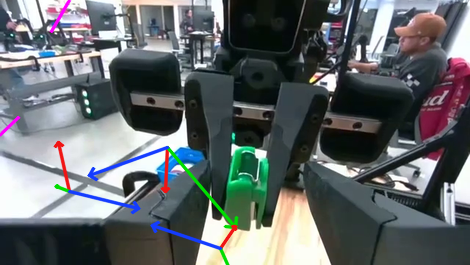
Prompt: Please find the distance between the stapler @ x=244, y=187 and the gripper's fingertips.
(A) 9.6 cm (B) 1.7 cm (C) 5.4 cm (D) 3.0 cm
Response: B

